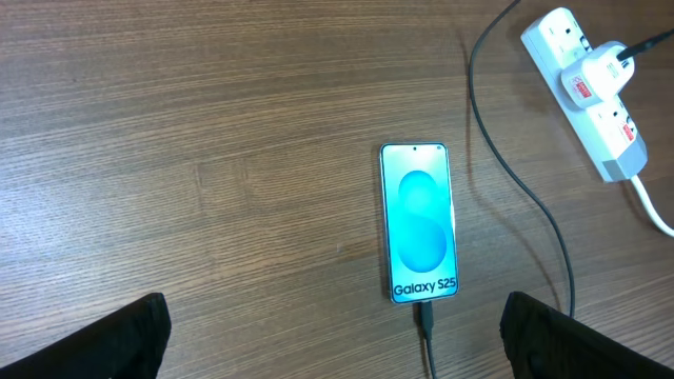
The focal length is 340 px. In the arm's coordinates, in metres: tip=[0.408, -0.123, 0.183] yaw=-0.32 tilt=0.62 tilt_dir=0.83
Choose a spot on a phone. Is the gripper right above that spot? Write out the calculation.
Phone: pixel (415, 162)
Going straight down, the gripper lands at: (269, 253)
Gap right in the picture ≈ 0.134 m
Gap up in the picture ≈ 0.083 m
Picture right, in the arm's axes = (cos(yaw), sin(yaw)) = (cos(-0.32), sin(-0.32)) = (0.949, -0.315)
Picture up, in the arm's axes = (-sin(yaw), cos(yaw)) = (0.315, 0.949)
Move = gap right × picture right + gap up × picture up = 0.134 × (0.949, -0.315) + 0.083 × (0.315, 0.949) = (0.153, 0.037) m
Goal = tip + move = (0.408, -0.123) + (0.153, 0.037) = (0.561, -0.086) m
Distance to move = √(0.153² + 0.037²) = 0.157 m
Lined up (within 0.02 m)? 0.157 ≥ 0.02, so no
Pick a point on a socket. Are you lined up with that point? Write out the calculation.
Socket: pixel (555, 41)
Going straight down, the gripper lands at: (269, 253)
Gap right in the picture ≈ 0.294 m
Gap up in the picture ≈ 0.222 m
Picture right, in the arm's axes = (cos(yaw), sin(yaw)) = (cos(-0.32), sin(-0.32)) = (0.949, -0.315)
Picture up, in the arm's axes = (-sin(yaw), cos(yaw)) = (0.315, 0.949)
Move = gap right × picture right + gap up × picture up = 0.294 × (0.949, -0.315) + 0.222 × (0.315, 0.949) = (0.349, 0.118) m
Goal = tip + move = (0.408, -0.123) + (0.349, 0.118) = (0.757, -0.005) m
Distance to move = √(0.349² + 0.118²) = 0.368 m
Lined up (within 0.02 m)? 0.368 ≥ 0.02, so no
